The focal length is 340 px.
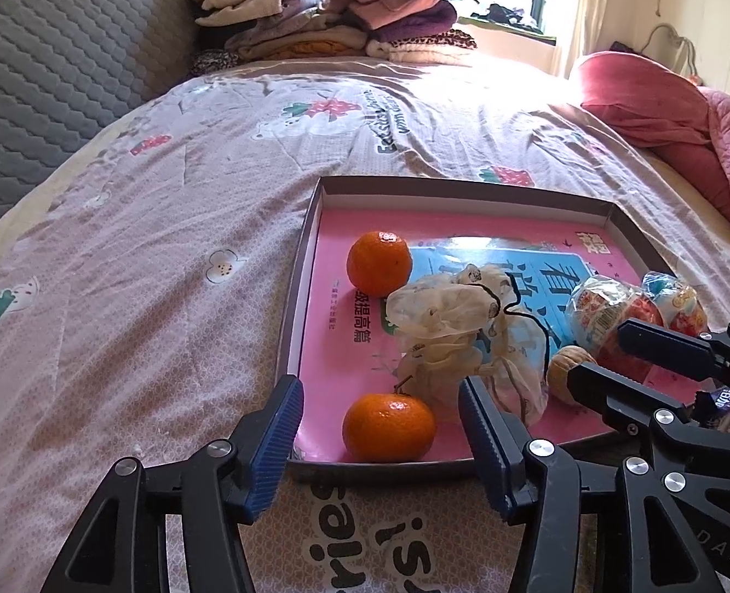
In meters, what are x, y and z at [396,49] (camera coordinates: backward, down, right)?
(-0.861, -0.784, 0.089)

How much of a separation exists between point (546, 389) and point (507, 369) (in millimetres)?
33

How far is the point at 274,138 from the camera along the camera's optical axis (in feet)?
1.24

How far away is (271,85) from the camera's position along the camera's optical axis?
54.6 cm

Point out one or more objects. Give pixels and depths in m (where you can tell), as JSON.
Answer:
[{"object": "pink printed bedsheet", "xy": [170, 225], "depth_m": 0.260}, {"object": "pink printed floor", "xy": [330, 375], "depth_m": 0.177}, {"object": "rose quilt", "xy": [718, 149]}, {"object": "crumpled translucent drawstring pouch", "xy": [466, 334], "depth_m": 0.150}, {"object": "grey quilted headboard", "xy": [33, 82]}]

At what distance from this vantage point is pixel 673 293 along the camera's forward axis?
15.9 cm

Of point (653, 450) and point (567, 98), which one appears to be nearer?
point (653, 450)

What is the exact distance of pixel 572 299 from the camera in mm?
185

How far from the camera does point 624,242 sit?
0.26m

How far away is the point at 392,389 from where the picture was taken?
17.3 centimetres

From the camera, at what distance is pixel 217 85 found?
580 mm

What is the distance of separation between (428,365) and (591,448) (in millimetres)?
99

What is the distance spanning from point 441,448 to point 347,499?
0.05 metres

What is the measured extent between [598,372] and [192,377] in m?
0.20

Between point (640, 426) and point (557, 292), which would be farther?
point (557, 292)

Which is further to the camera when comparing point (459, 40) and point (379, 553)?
point (459, 40)

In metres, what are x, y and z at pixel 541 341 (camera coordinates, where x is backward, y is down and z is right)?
(-0.159, 0.024, 0.092)

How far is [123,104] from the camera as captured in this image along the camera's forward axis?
1.922 ft
